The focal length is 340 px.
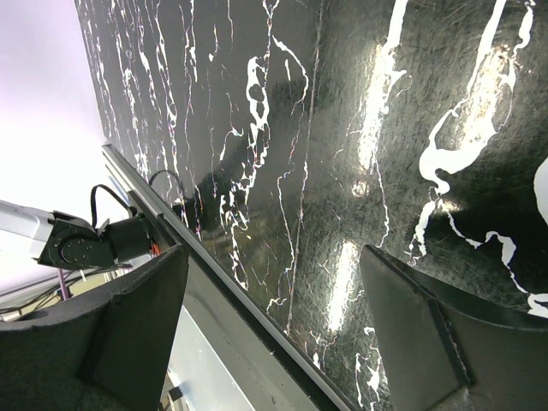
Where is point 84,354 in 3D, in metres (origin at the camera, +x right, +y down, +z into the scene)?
(-0.041, 0.031, 0.070)

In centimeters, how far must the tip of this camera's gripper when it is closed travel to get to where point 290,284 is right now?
10.4

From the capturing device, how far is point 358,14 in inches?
5.52

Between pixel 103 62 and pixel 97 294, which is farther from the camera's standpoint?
pixel 103 62

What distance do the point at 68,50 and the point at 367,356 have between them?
2.323 ft

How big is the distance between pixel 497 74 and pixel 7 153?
78.0 cm

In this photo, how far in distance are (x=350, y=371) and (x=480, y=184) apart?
0.151 m

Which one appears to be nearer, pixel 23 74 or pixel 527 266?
pixel 527 266

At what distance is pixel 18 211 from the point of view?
410mm

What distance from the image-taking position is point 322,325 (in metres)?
0.228

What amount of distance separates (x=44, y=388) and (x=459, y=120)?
0.139 metres

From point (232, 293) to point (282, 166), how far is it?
0.611 ft

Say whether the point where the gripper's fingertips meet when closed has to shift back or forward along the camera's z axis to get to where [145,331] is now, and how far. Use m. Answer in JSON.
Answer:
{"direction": "back", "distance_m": 0.049}

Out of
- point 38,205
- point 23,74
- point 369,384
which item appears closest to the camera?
point 369,384

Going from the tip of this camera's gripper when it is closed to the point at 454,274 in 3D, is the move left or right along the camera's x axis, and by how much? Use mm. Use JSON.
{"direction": "right", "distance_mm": 75}

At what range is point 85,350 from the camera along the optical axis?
0.070 meters

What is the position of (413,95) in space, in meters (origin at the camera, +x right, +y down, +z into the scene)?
(0.053, -0.045, 0.131)

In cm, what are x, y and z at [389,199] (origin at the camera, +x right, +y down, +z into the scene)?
(5.1, -0.4, 15.4)

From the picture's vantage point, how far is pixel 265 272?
27.4 centimetres

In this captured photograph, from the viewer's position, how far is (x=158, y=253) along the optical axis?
497 millimetres

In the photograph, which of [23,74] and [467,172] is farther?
[23,74]

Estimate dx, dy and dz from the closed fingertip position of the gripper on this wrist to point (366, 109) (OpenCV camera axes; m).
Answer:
(0.042, -0.064, 0.001)

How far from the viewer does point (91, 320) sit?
7.3cm

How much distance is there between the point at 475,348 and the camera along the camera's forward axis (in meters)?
0.064

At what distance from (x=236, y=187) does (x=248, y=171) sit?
0.088ft

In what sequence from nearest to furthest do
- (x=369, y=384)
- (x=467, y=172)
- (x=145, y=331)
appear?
(x=145, y=331), (x=467, y=172), (x=369, y=384)

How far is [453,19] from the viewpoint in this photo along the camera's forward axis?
0.367 feet
